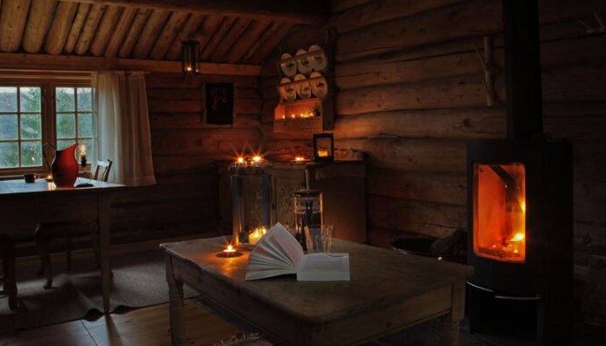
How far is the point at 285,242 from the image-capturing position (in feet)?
6.60

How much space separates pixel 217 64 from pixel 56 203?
3.49 m

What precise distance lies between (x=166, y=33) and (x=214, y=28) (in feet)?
1.76

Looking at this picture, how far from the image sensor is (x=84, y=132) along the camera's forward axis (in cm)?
639

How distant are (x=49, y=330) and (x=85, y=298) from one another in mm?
678

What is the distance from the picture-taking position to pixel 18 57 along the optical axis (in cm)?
582

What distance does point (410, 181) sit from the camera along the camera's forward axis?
5.05 meters

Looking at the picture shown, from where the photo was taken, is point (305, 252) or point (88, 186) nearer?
point (305, 252)

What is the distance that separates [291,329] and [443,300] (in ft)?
1.91

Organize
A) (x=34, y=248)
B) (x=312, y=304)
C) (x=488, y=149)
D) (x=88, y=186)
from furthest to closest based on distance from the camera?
(x=34, y=248)
(x=88, y=186)
(x=488, y=149)
(x=312, y=304)

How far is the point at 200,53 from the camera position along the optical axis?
22.1 feet

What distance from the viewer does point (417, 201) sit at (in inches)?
197

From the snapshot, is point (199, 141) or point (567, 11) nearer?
point (567, 11)

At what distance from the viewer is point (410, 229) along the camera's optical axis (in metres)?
5.10

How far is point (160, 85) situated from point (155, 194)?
1.31m

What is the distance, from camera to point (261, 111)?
24.4ft

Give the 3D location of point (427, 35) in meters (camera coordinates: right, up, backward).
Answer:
(1.07, 1.19, -4.80)

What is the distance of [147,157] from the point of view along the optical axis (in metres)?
6.45

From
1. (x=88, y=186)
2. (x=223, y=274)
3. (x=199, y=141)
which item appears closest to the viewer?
(x=223, y=274)

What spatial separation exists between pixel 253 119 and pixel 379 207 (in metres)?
2.64

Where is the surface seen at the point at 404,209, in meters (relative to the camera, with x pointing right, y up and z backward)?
(0.94, -0.34, -5.16)

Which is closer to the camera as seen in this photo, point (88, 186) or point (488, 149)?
point (488, 149)

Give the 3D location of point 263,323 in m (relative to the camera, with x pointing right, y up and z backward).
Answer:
(-0.13, -0.49, -1.82)
